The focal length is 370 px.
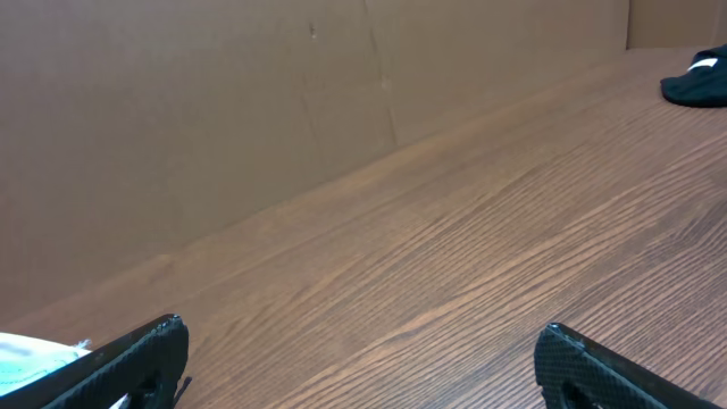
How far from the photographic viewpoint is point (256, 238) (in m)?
0.544

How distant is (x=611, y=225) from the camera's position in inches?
14.49

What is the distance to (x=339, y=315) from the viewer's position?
358 mm

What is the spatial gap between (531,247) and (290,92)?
0.414 meters

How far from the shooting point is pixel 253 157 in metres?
0.587

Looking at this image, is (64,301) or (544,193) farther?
(64,301)

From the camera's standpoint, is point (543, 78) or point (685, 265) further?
point (543, 78)

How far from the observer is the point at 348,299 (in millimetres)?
374

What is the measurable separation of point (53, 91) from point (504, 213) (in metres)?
0.568

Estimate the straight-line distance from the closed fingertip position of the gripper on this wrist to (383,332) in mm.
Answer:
243

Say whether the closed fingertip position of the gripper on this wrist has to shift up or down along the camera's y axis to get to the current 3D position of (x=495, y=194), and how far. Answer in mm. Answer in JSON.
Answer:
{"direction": "up", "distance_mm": 48}

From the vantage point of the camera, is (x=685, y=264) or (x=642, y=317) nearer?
(x=642, y=317)

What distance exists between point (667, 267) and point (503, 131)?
0.392 meters

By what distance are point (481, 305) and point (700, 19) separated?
881 mm

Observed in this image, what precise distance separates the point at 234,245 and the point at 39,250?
0.260 metres

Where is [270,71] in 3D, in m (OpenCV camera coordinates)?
(-0.141, -0.202, 0.553)

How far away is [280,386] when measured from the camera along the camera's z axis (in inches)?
11.91

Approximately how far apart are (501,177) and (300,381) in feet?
1.213

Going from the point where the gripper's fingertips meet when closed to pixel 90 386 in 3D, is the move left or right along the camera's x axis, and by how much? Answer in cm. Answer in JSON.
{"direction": "left", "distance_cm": 4.6}

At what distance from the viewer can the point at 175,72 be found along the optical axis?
0.499m

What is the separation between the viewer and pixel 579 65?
2.739 feet

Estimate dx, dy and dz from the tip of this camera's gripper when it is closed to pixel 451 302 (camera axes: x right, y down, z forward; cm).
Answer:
(8.0, 5.5, 24.0)

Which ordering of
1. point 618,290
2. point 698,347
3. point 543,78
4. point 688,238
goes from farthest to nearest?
point 543,78, point 688,238, point 618,290, point 698,347

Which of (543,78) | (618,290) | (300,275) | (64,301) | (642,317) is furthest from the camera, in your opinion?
(543,78)

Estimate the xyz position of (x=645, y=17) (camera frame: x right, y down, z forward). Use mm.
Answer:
(636, -426, 826)

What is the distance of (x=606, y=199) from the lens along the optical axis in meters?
0.408

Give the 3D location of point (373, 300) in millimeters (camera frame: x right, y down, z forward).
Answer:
(8, 94, 365)
